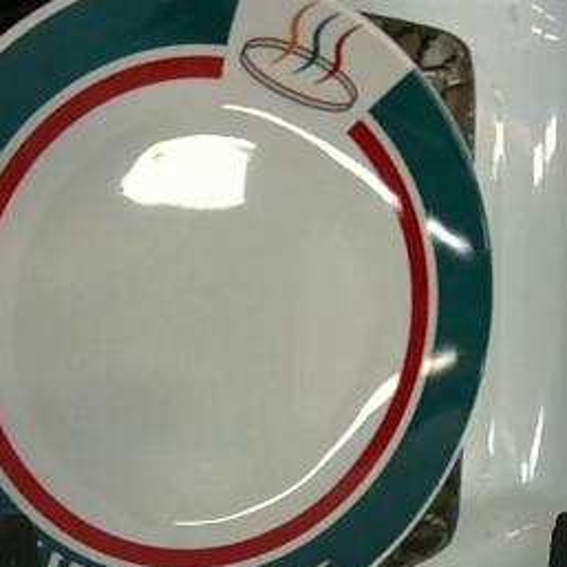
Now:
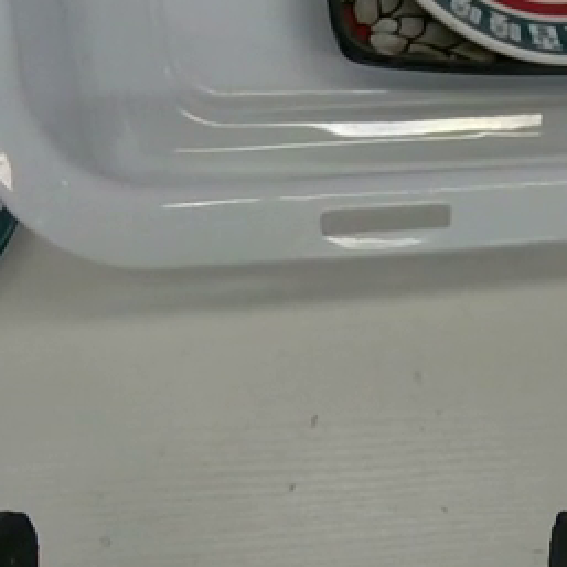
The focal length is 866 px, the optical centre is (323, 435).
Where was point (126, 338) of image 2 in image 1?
out of view
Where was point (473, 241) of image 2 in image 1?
out of view
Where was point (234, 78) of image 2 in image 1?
out of view
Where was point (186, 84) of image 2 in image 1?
out of view
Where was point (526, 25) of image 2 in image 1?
out of view
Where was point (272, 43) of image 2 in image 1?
out of view
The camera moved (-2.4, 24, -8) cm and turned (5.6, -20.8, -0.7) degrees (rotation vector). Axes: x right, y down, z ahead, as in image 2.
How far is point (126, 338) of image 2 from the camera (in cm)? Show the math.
Same point in image 1: out of view, so can't triangulate
Depth ≈ 36.7 cm
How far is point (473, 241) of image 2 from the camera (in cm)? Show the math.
Same point in image 1: out of view, so can't triangulate
Depth ≈ 24.4 cm
